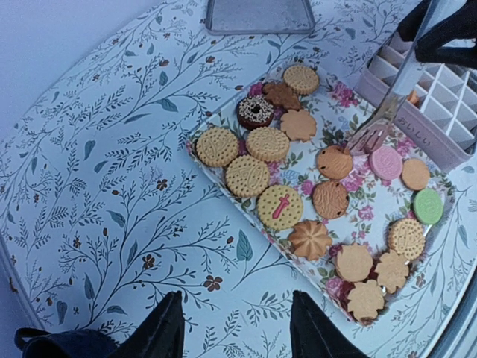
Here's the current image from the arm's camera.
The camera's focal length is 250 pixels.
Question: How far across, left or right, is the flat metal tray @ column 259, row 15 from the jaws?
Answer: right 3.9 cm

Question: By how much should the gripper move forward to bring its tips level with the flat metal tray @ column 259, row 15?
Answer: approximately 40.4 cm

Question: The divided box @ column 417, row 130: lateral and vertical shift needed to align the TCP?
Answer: right 22.3 cm, up 2.7 cm

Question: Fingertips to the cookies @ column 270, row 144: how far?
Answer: approximately 20.3 cm

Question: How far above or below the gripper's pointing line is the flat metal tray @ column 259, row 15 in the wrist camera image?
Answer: up 17.5 cm

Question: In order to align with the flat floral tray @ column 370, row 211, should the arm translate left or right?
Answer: right

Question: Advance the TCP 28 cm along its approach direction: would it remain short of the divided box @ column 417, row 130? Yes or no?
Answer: no

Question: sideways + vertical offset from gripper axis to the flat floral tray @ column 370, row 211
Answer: right 14.9 cm, down 5.9 cm

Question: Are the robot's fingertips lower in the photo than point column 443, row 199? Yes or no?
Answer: yes

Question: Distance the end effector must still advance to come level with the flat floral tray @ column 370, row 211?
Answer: approximately 15.2 cm

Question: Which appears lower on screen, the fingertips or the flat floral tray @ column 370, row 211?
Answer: the fingertips

